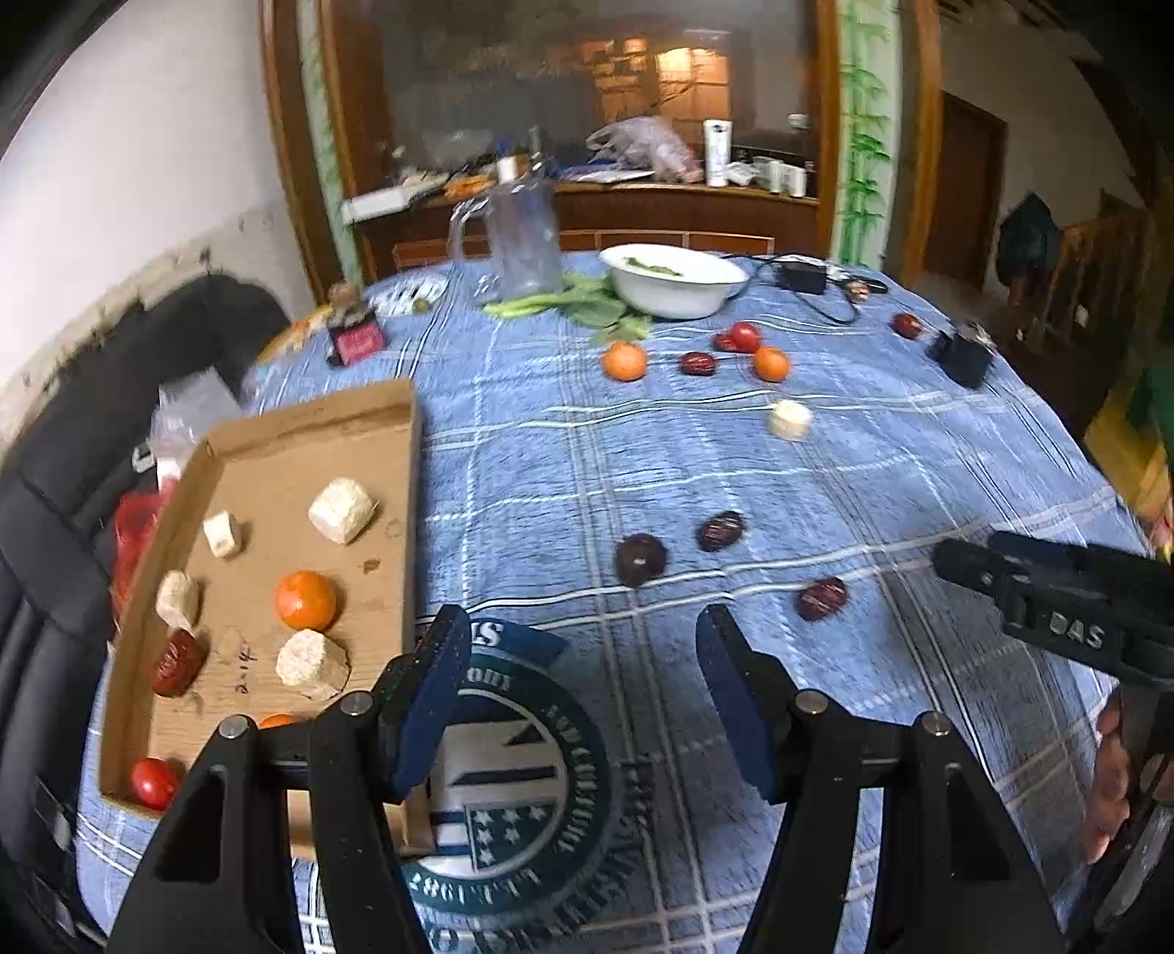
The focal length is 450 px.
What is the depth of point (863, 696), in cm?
16.5
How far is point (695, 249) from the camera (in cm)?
88.8
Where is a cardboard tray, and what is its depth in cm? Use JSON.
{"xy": [263, 468], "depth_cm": 29.9}
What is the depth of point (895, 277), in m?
0.867
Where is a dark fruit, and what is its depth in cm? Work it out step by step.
Position in the image: (642, 558)
Edge pixels: (615, 570), (663, 545)
Span in pixels = sqrt((663 - 615)^2 + (570 - 545)^2) = 54 px
Physical span: about 2.7 cm
Distance from the camera = focal length * physical span / span in pixels = 450 * 2.7 / 54 = 22.5 cm
